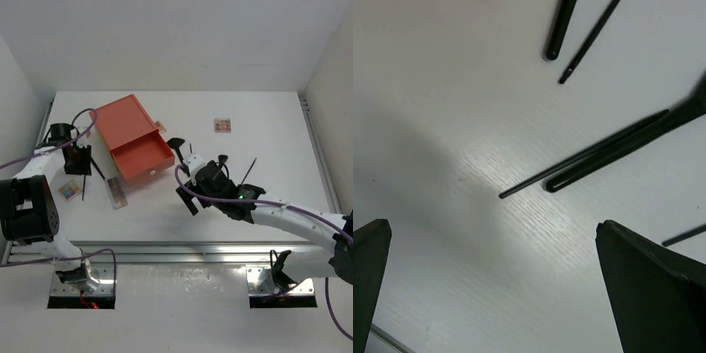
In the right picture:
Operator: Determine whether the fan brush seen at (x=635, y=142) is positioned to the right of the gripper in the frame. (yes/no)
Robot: yes
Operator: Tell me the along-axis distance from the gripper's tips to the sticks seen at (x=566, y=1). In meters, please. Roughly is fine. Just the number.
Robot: 0.20
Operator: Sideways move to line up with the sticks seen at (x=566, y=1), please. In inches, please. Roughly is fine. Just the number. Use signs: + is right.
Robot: 2
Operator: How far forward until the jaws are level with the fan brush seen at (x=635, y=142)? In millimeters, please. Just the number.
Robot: 126
